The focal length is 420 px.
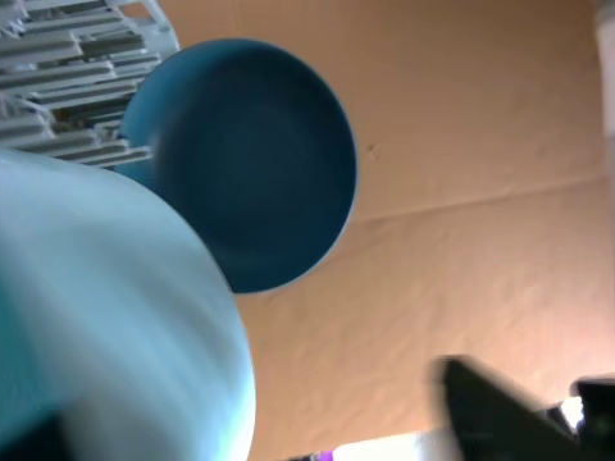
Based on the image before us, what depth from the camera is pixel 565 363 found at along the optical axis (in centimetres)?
78.0

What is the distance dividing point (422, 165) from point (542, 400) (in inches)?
19.49

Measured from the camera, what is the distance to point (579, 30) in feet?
2.348

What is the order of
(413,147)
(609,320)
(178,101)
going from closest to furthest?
(178,101) < (413,147) < (609,320)

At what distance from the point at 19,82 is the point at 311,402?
66.2 centimetres

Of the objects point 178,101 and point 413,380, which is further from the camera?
point 413,380

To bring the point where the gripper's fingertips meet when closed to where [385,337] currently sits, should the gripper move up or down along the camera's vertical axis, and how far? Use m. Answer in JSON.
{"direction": "down", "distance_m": 0.157}

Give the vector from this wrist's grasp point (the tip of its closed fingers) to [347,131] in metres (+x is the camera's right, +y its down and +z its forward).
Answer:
(0.035, -0.110, 0.225)

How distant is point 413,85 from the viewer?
70.7cm

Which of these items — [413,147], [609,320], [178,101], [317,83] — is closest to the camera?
[317,83]

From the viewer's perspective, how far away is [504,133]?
2.384 feet

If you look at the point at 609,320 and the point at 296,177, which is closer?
the point at 296,177

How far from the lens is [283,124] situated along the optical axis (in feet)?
1.163

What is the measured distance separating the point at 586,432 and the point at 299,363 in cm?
56.3

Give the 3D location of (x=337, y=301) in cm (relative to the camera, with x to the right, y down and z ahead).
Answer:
(5.2, 12.5, 73.4)

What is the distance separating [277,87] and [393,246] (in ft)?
1.482

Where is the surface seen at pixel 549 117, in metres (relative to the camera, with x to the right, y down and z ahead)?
(0.416, -0.196, 0.729)

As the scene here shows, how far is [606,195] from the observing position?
752 mm

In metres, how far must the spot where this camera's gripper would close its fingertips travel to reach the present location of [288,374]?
0.684

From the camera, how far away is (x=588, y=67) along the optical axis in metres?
0.724

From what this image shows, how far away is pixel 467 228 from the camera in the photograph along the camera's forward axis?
739 millimetres

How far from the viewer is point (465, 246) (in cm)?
74.3

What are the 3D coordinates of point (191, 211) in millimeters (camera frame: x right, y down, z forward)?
(-103, -16, 364)

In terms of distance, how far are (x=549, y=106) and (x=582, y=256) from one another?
0.274 m

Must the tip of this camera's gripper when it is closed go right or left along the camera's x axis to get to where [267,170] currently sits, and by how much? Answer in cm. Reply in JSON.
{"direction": "left", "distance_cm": 3.1}

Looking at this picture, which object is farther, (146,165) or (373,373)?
(373,373)

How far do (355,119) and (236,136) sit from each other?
15.19 inches
